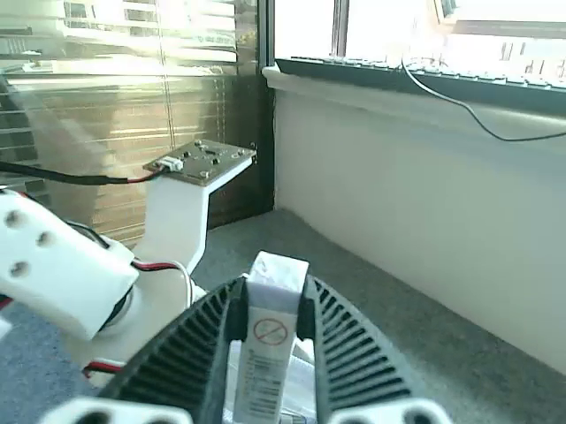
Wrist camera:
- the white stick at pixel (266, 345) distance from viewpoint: 5.0 inches.
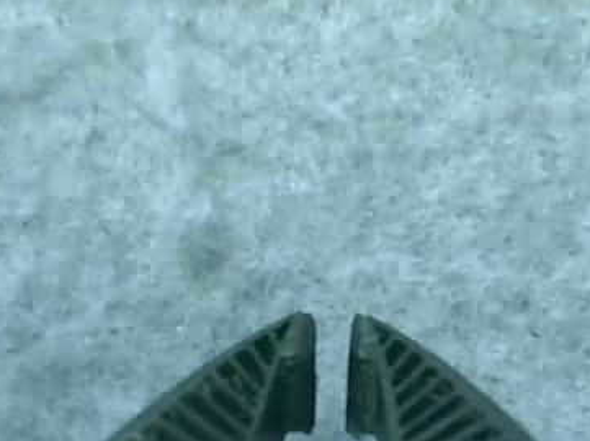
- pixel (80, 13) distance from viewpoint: 6.3 inches.
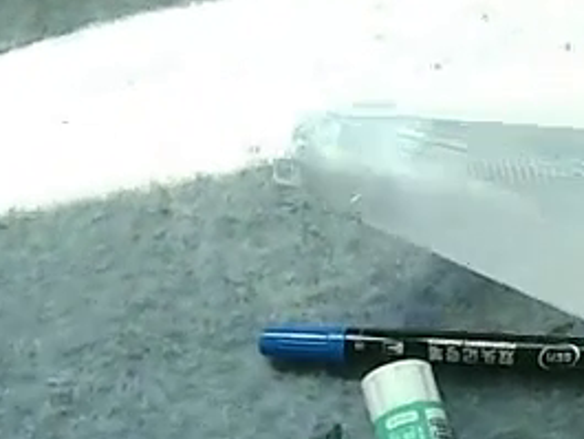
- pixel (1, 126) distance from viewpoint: 14.1 inches.
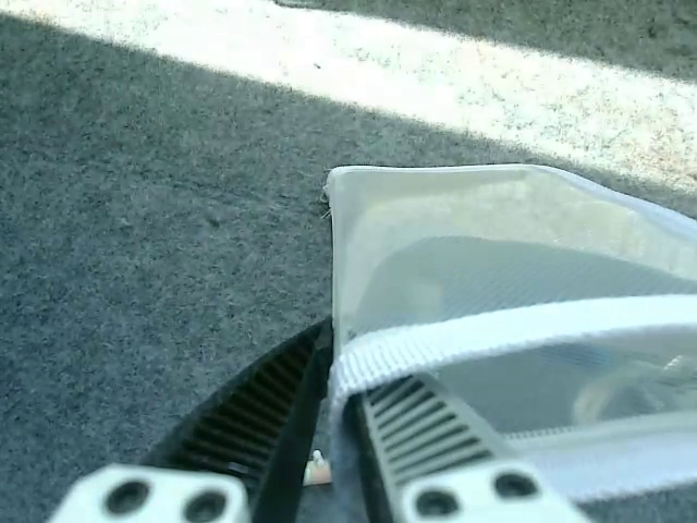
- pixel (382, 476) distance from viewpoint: 3.2 inches.
